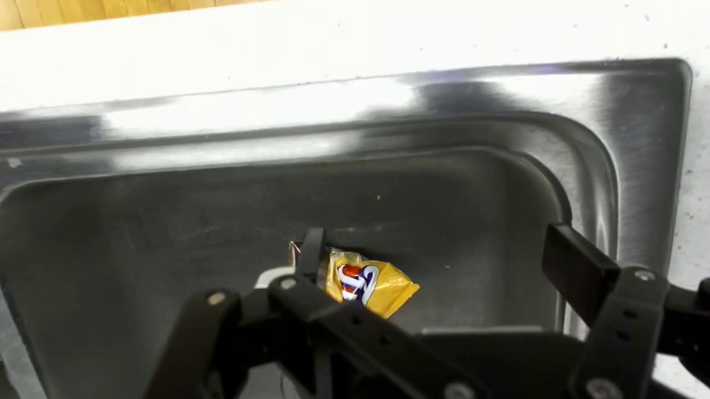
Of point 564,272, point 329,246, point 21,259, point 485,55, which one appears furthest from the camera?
point 329,246

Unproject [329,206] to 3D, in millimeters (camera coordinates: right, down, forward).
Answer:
(-26, 5, 358)

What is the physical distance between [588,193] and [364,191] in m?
0.18

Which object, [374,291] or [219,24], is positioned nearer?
[219,24]

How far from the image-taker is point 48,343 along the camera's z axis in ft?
0.99

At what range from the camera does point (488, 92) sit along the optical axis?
197mm

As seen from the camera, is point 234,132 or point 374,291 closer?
point 234,132

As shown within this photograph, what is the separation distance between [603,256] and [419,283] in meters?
0.26

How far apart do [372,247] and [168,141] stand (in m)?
0.20

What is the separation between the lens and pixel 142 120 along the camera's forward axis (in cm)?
21.3

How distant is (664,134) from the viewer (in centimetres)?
19.8

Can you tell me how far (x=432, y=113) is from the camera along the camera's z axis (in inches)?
8.01

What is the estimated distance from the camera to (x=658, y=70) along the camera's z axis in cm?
18.9

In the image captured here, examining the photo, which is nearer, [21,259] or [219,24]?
[219,24]

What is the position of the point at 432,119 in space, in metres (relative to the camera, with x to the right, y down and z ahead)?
(0.037, -0.041, 0.205)

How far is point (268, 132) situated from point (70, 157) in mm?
119

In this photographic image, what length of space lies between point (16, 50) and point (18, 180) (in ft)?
0.25

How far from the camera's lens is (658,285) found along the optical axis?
4.40 inches

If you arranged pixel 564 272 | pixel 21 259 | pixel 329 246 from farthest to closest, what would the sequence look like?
pixel 329 246, pixel 21 259, pixel 564 272

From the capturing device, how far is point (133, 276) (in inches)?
15.29

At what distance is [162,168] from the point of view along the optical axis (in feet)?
0.76

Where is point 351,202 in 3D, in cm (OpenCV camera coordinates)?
(-0.6, 0.2, 35.5)

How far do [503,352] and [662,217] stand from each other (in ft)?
0.57
